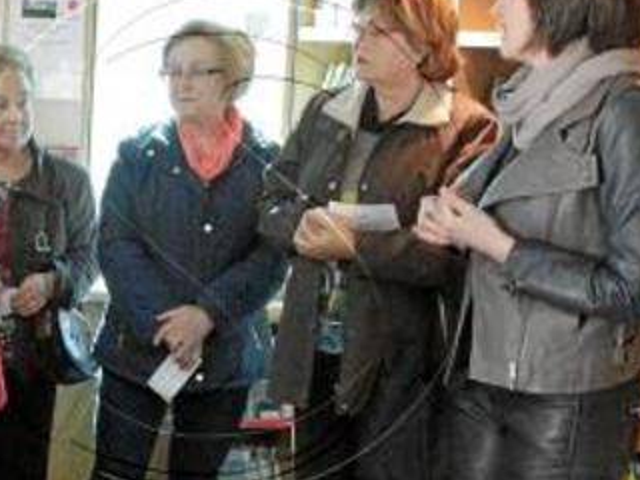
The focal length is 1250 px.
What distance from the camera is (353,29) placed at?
192 centimetres

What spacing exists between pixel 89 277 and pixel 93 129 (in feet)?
0.93

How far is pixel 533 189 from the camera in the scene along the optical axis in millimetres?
1692

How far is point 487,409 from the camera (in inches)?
69.8

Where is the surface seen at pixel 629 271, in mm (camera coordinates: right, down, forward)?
(388, 39, 1636)

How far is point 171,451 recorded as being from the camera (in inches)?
87.0

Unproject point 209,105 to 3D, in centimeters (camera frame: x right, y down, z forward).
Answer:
(-17, -21, 194)

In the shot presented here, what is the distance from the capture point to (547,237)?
1694mm

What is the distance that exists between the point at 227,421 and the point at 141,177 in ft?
1.50

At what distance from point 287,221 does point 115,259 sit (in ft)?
1.05

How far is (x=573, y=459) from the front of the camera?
1711 mm

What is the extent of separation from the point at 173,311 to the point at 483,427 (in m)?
0.54

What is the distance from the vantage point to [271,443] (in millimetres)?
2136

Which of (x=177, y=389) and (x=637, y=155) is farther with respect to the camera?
(x=177, y=389)

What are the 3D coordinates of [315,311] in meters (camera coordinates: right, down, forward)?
(-0.01, 0.11, 1.99)

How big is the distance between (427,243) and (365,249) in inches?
3.9

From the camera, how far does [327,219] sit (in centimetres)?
191

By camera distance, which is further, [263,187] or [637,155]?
[263,187]

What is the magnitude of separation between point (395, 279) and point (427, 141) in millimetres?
212

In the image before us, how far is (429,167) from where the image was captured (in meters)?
1.88

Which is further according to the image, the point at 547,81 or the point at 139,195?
the point at 139,195
